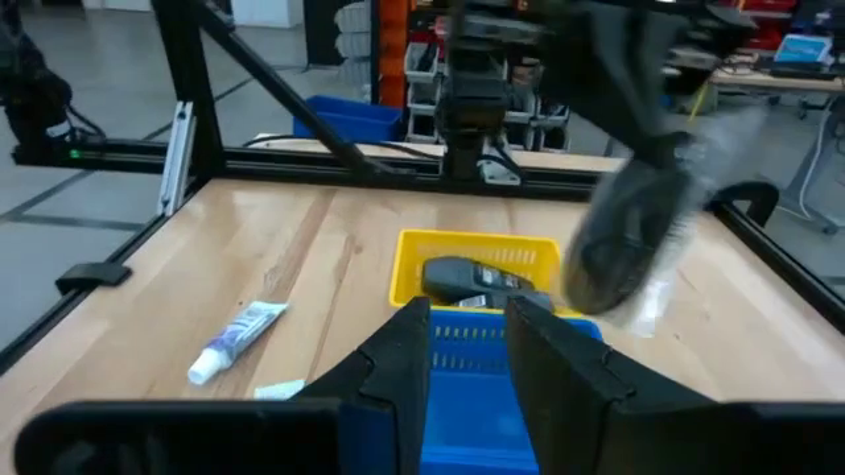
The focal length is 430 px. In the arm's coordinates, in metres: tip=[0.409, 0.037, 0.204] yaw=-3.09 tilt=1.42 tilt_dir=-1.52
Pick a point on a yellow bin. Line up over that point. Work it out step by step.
Yellow bin: at (523, 255)
Where the gripper would land: below the picture
Offset right in the picture ≈ 0.091 m
Offset up in the picture ≈ 0.268 m
Picture right, in the arm's axes = (cos(yaw), sin(yaw)) = (cos(-3.09), sin(-3.09)) = (-0.999, -0.052)
Picture up, in the arm's axes = (-sin(yaw), cos(yaw)) = (0.052, -0.999)
Move = offset right × picture right + offset up × picture up = 0.091 × (-0.999, -0.052) + 0.268 × (0.052, -0.999) = (-0.077, -0.272) m
Goal = tip + move = (0.409, 0.037) + (-0.077, -0.272) = (0.332, -0.235) m
Distance to move = √((-0.077)² + (-0.272)²) = 0.283 m
Lined up before moving (within 0.02 m)? 0.283 ≥ 0.02, so no
